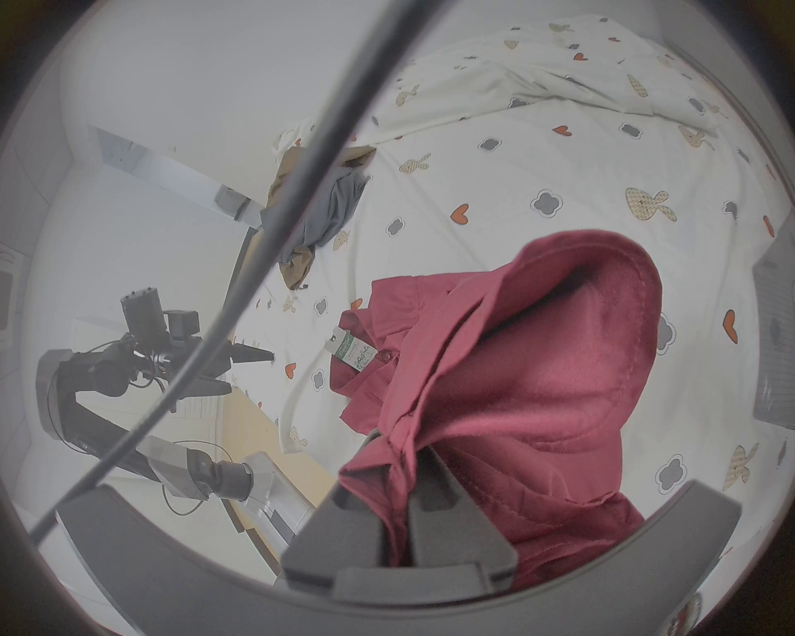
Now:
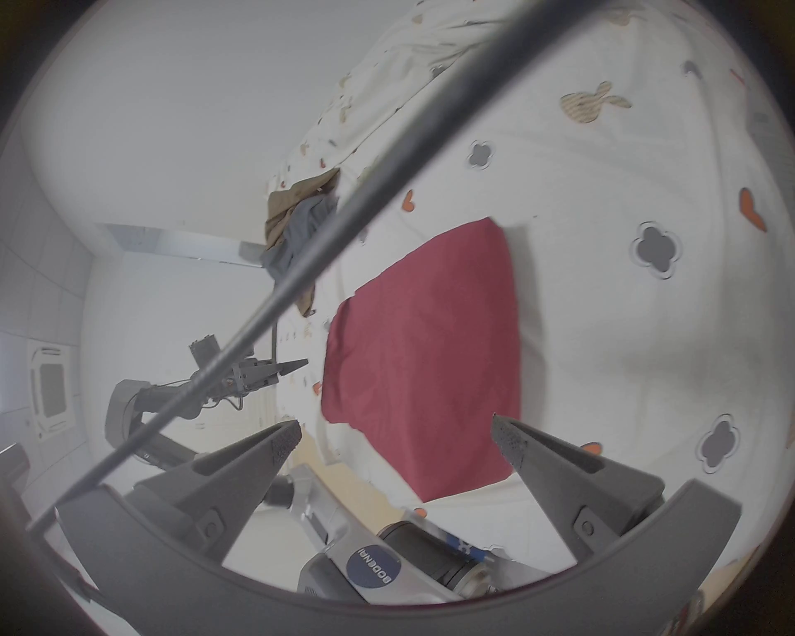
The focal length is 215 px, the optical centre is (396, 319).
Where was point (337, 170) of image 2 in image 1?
[372, 149]
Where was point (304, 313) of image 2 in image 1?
[292, 285]
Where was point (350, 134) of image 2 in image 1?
[400, 120]
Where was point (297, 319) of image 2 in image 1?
[279, 288]
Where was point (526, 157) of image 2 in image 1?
[588, 225]
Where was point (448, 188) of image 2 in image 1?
[508, 219]
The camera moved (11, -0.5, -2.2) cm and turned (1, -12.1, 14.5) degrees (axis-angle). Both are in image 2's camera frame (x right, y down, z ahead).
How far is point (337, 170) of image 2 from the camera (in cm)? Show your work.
In image 1: (372, 149)
Lens distortion: too large to triangulate
Depth by eye ~ 60.4 cm
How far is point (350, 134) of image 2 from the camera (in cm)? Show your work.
In image 1: (400, 120)
Lens distortion: too large to triangulate
Depth by eye ~ 51.5 cm
